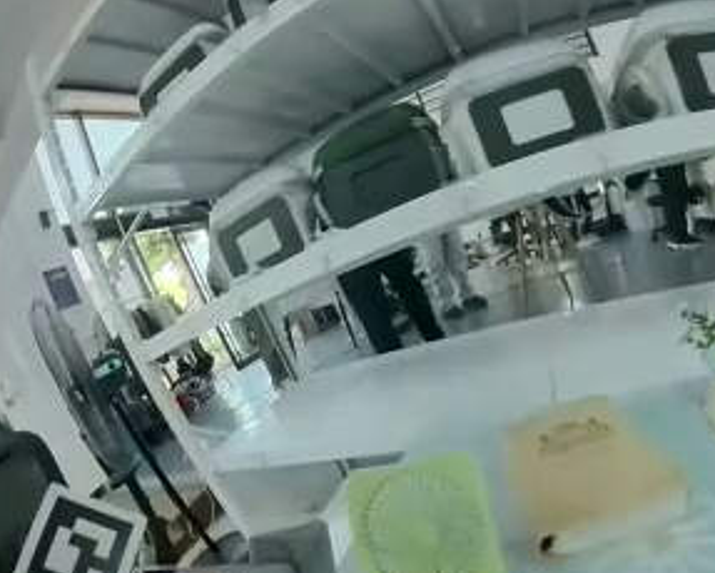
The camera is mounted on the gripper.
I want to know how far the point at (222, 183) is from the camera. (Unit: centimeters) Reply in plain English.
The point at (222, 183) lies at roughly 138.0 centimeters from the camera.
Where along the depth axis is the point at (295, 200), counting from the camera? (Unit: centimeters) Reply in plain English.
The camera is separated from the point at (295, 200) by 90.5 centimeters.
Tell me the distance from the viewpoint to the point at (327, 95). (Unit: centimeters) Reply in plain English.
The camera is separated from the point at (327, 95) by 107.4 centimeters.
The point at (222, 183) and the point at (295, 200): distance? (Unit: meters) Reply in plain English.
As the crow flies, the point at (222, 183) to the point at (295, 200) is 0.609 meters.
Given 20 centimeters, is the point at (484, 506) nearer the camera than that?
no
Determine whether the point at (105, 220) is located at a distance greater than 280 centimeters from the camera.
yes
